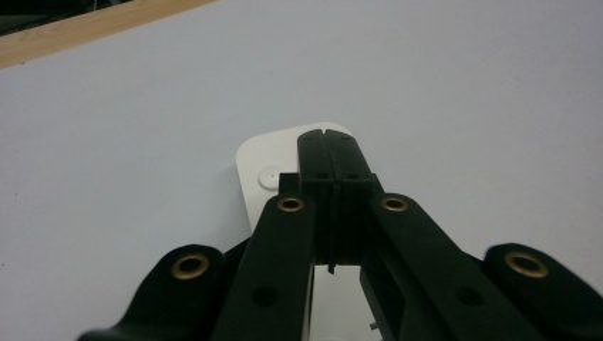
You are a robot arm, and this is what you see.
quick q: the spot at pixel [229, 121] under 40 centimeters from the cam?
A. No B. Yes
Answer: B.
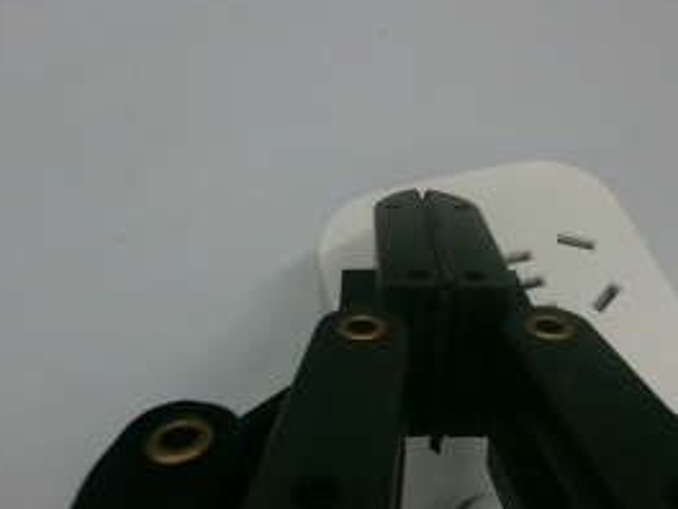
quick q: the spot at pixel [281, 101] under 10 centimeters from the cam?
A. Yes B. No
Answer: B.
